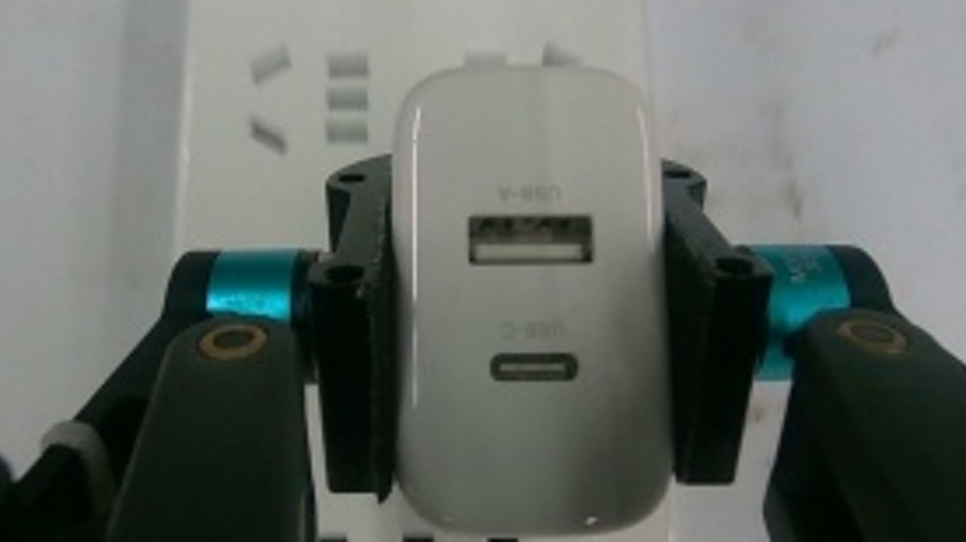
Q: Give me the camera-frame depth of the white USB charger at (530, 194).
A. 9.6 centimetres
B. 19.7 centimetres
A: A
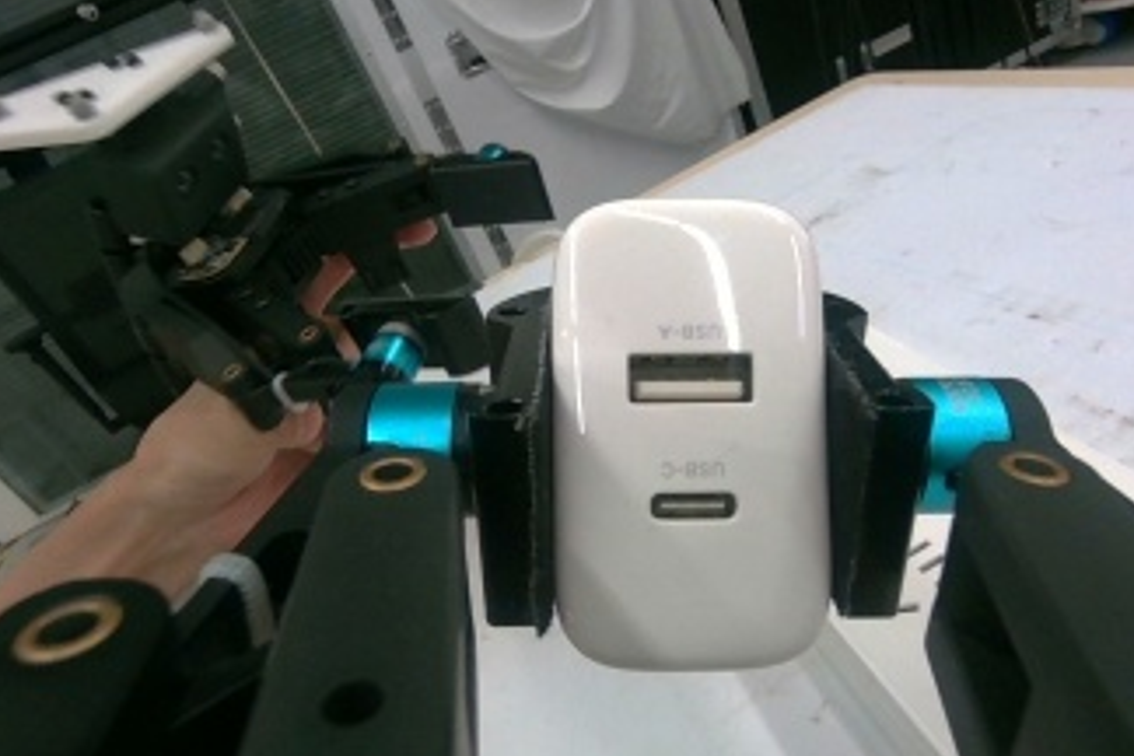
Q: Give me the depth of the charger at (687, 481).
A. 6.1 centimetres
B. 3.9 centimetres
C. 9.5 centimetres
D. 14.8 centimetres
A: C
